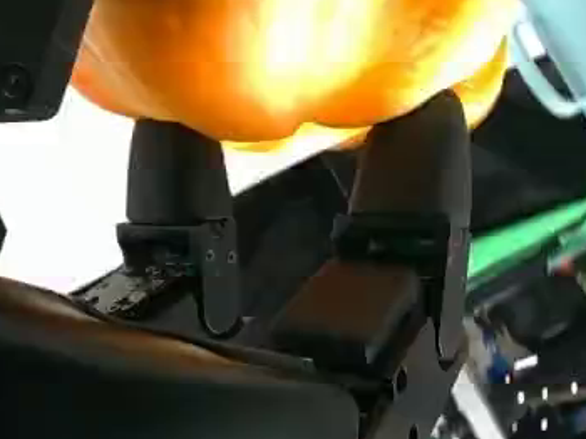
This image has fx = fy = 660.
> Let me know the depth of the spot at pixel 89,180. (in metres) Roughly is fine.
~0.37 metres
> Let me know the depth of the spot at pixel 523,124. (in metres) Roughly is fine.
~0.88 metres
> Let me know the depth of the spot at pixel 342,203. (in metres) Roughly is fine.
~0.86 metres
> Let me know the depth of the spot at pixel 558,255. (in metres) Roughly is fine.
~1.40 metres
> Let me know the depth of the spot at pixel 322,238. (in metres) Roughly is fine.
~0.86 metres
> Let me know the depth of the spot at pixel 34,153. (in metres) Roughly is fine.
~0.32 metres
